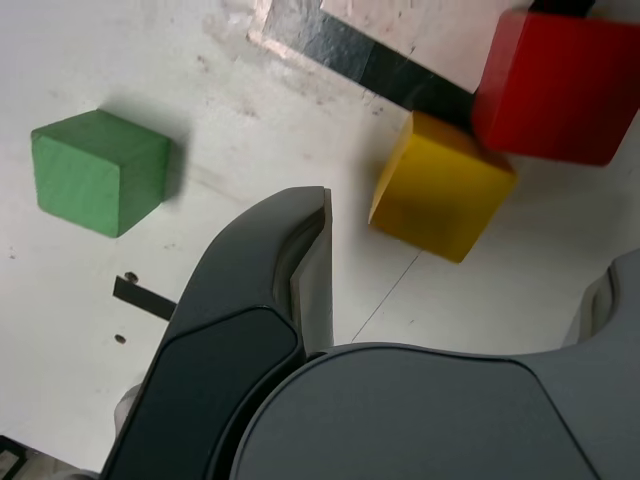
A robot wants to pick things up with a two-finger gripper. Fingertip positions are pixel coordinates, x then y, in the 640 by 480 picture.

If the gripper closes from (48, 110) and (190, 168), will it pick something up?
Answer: Yes

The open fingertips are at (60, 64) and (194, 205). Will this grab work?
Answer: Yes

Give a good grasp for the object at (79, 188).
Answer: [[130, 92], [130, 231]]

